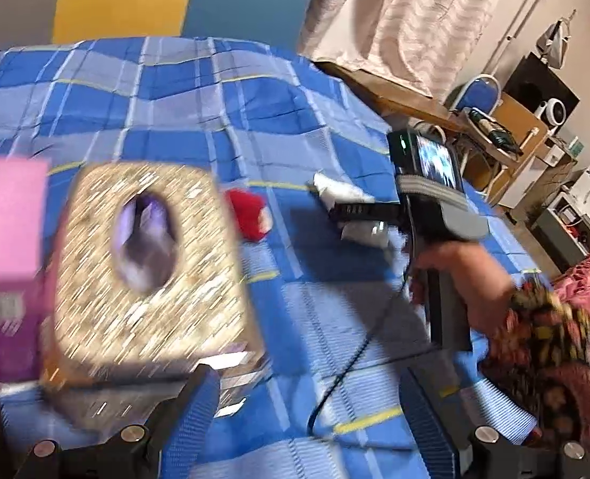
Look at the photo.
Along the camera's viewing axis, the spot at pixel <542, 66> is 153.7 cm out.
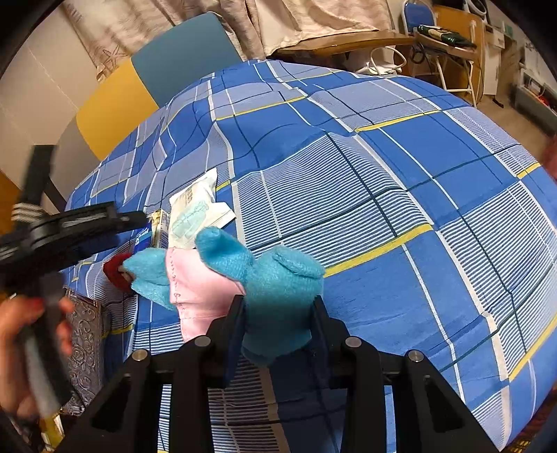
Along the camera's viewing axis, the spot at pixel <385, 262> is 15.1 cm out.
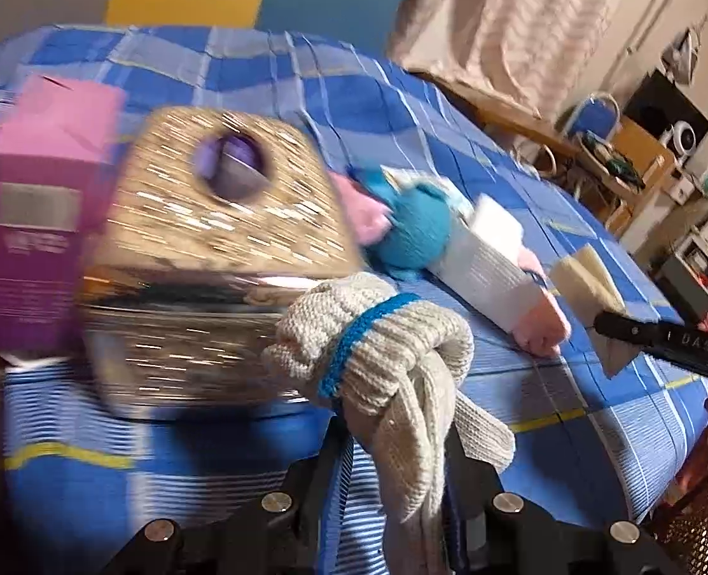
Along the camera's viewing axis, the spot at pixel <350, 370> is 9.6 cm out.
